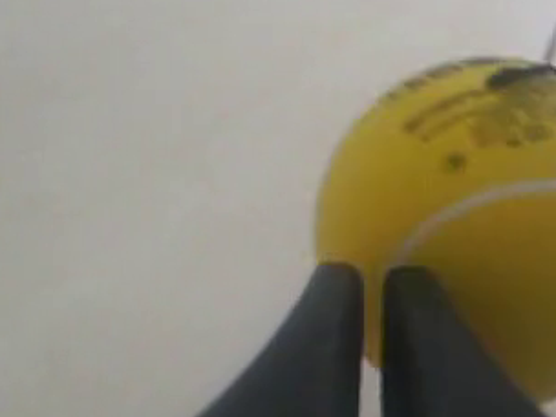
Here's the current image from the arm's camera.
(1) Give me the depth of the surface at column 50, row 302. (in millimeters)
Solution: 380
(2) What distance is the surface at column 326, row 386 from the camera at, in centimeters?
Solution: 8.6
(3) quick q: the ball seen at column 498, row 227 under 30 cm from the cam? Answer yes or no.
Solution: Yes.
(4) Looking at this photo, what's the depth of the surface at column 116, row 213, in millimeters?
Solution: 429
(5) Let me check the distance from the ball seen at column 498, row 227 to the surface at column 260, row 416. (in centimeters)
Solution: 5.8
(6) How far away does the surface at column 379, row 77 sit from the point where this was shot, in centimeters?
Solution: 56.3
